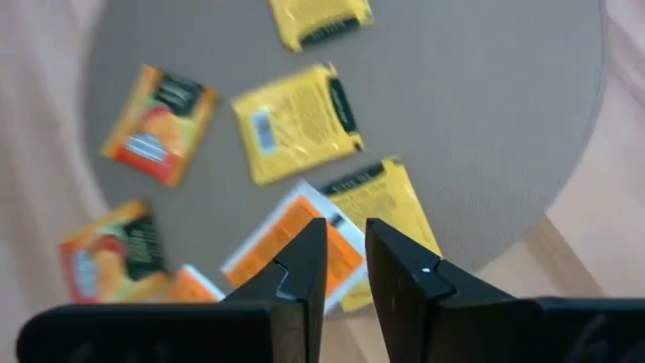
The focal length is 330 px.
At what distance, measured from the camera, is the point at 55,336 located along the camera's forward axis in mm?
33

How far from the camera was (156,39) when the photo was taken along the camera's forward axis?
0.261 meters

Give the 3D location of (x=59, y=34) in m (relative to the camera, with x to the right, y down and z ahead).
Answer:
(-0.227, -0.126, 0.283)

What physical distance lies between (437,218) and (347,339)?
0.089 metres

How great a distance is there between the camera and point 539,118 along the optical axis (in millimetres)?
194

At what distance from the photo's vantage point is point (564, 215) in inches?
7.15

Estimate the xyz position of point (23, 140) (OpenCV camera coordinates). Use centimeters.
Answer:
(-24.4, -3.2, 26.7)

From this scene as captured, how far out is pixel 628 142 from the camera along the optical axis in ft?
0.599

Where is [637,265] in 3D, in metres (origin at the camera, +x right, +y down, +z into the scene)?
(0.166, 0.045, 0.171)

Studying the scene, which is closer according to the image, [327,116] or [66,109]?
[327,116]

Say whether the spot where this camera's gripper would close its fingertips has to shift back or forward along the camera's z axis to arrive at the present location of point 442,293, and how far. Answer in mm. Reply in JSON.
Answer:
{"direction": "back", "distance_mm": 48}

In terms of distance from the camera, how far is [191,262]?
219 mm

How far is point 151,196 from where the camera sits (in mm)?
234

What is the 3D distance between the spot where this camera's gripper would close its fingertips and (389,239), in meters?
0.024

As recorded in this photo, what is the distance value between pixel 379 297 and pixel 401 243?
0.018 meters

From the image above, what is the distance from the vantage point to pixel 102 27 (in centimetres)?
27.5

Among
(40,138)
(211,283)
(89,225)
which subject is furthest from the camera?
(40,138)

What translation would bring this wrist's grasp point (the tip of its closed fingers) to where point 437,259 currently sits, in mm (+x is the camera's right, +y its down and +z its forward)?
(17, 0, -33)

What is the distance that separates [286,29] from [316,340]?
8.53 inches

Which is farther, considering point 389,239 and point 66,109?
point 66,109

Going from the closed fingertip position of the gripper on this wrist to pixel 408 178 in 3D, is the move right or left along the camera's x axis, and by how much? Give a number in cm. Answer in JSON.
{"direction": "right", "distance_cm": 4.3}

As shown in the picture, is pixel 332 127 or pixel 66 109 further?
pixel 66 109

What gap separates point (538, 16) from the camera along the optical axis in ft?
0.674

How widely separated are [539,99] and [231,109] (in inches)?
7.87

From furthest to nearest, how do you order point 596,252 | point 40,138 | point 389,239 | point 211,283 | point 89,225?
point 40,138
point 89,225
point 211,283
point 596,252
point 389,239

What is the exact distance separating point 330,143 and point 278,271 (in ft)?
0.494

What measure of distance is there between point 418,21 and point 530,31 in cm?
6.9
